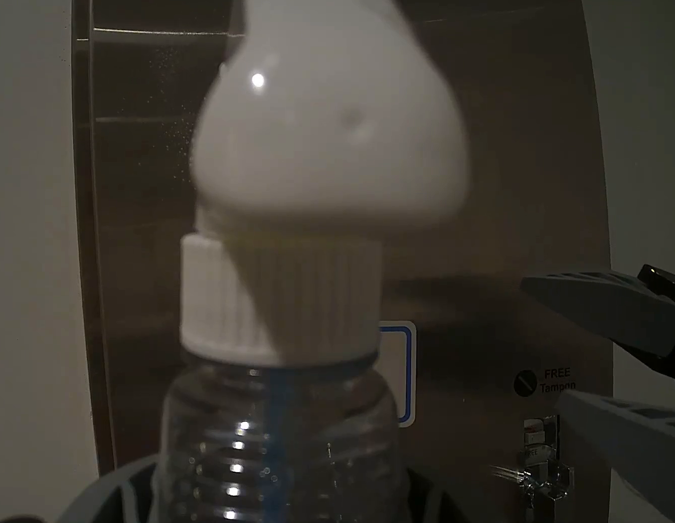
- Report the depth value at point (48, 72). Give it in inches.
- It's about 10.7 in away.
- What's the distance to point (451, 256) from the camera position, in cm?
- Around 28.0 cm.
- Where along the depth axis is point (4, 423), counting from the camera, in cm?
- Approximately 25.1 cm.
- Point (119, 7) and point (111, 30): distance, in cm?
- That's roughly 1.3 cm.
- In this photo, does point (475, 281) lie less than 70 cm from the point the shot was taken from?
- Yes
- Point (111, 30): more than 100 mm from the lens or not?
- Yes
